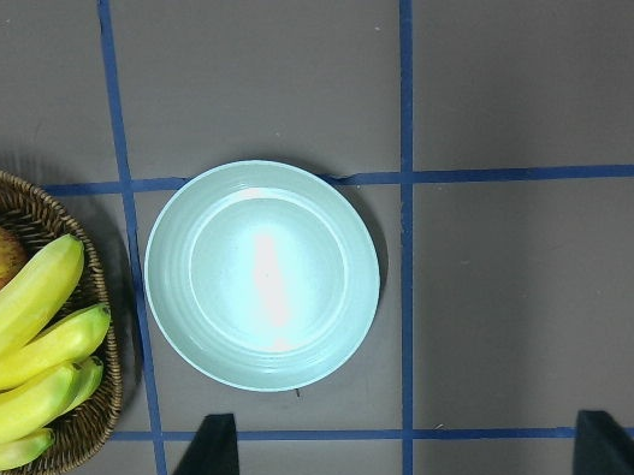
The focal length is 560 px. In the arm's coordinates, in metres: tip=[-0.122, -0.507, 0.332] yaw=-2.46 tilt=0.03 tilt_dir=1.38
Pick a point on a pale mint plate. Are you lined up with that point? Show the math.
Pale mint plate: at (262, 267)
Spot straight below the gripper: (395, 246)
Gap right in the image ≈ -0.113 m
Gap up in the image ≈ -0.017 m
Image right, in the arm's axes = (cos(yaw), sin(yaw)) = (cos(-2.46), sin(-2.46)) = (-0.777, -0.630)
Image up, in the arm's axes = (-sin(yaw), cos(yaw)) = (0.630, -0.777)
Move = gap right · image right + gap up · image up = -0.113 · (-0.777, -0.630) + (-0.017) · (0.630, -0.777) = (0.077, 0.084) m
Target = tip + move = (-0.122, -0.507) + (0.077, 0.084) = (-0.045, -0.423) m
Distance to move = √(0.077² + 0.084²) = 0.114 m
Lined up (within 0.02 m)? 0.114 ≥ 0.02, so no
